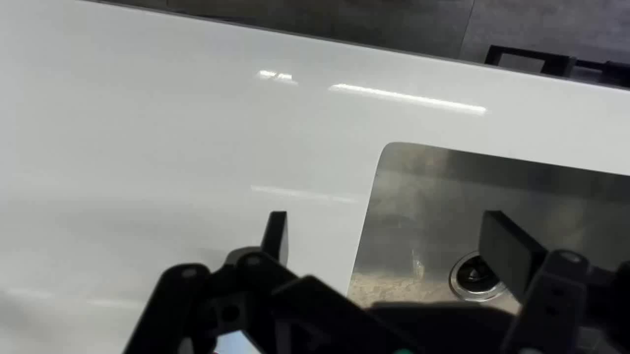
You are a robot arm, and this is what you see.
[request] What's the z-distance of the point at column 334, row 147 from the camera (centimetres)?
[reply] 37.0 cm, roughly.
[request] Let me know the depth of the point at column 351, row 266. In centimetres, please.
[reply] Approximately 43.3 cm.
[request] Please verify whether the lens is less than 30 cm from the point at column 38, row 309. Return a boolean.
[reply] False
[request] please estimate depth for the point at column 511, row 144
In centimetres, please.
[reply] I'd say 36.5 cm.
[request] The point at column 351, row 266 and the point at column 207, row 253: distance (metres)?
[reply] Approximately 0.171 m.
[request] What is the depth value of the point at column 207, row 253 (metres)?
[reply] 0.427 m.
